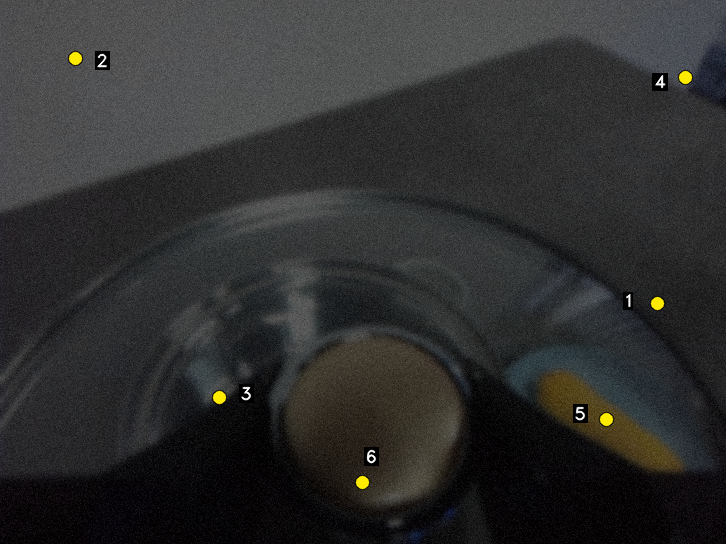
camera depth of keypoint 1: 56 centimetres
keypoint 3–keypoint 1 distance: 53 centimetres
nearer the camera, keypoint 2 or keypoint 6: keypoint 6
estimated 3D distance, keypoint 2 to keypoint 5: 64 centimetres
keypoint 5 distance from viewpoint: 45 centimetres
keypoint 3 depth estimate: 17 centimetres
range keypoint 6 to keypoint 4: 167 centimetres
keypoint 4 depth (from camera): 141 centimetres
